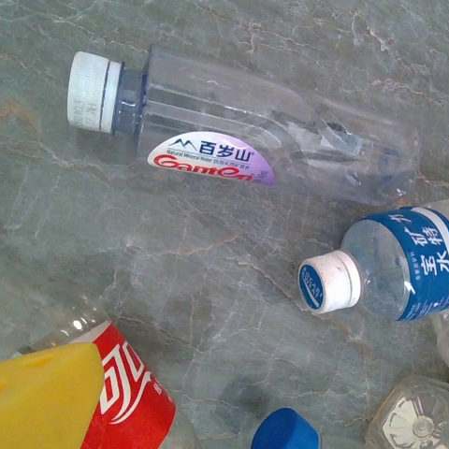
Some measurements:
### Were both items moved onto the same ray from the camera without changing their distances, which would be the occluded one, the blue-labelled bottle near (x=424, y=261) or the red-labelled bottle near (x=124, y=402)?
The blue-labelled bottle

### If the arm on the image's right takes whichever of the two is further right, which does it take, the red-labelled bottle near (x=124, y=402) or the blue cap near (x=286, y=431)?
The blue cap

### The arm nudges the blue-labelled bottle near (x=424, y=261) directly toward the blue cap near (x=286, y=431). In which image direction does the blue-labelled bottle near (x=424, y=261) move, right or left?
Left

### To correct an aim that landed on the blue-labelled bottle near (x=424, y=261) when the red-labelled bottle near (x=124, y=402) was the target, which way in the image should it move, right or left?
Left

